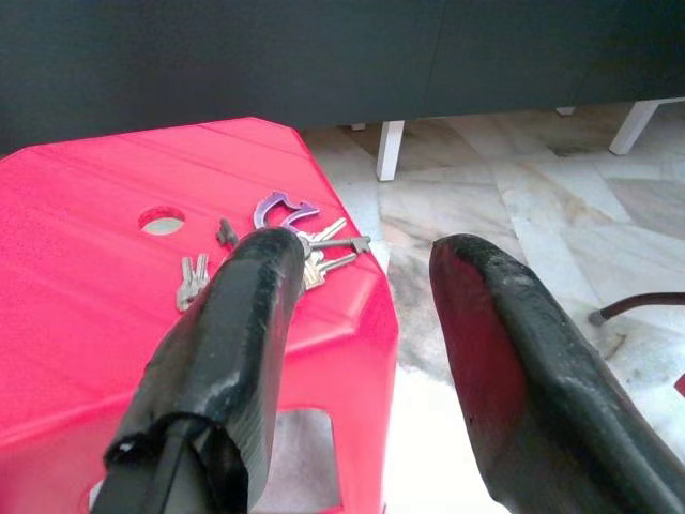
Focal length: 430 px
the spot at (624, 144) vs the spot at (536, 222) closest ... the spot at (536, 222)
farther from lens, the spot at (100, 433) or the spot at (387, 119) ... the spot at (387, 119)
distance camera to the spot at (113, 192) ... 33.8 cm
the spot at (113, 192) to the spot at (536, 222) dist ... 96.3 cm
